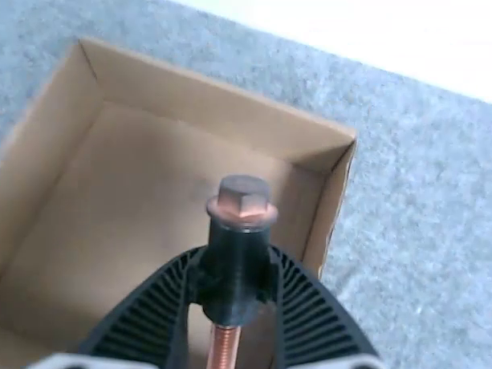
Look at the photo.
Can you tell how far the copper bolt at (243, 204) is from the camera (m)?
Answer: 0.093
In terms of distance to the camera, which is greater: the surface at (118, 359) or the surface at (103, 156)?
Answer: surface at (103, 156)
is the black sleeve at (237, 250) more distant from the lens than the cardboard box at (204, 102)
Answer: no
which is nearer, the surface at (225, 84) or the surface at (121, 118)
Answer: surface at (225, 84)
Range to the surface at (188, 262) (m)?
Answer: 0.110
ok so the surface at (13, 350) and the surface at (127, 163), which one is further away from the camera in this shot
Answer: surface at (127, 163)
